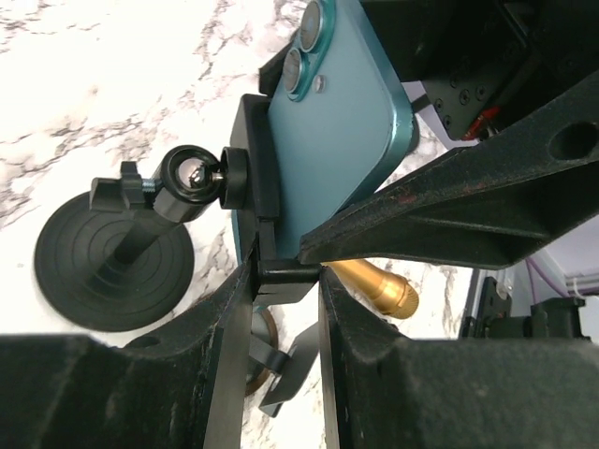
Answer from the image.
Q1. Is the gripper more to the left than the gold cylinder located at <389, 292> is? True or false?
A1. True

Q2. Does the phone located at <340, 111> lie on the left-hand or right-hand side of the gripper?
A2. Right

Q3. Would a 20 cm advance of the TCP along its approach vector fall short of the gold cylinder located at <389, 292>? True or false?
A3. False

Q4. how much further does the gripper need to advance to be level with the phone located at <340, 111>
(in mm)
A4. 14 mm

